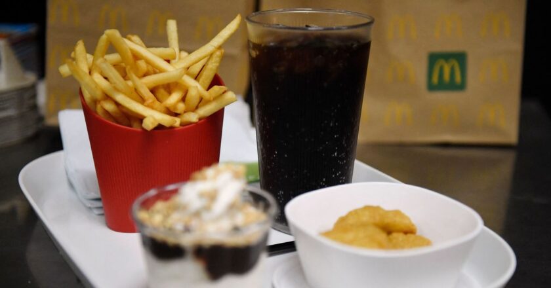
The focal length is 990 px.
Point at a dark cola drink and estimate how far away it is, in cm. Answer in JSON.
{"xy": [307, 113], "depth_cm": 68.2}
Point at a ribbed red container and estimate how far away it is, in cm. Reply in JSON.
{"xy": [146, 159], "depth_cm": 68.9}
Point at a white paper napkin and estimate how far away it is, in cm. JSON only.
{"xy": [84, 160], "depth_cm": 77.1}
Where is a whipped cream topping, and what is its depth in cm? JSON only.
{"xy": [206, 203], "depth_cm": 54.5}
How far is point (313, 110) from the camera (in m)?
0.681
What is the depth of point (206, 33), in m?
0.974
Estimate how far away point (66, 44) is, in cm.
97.2
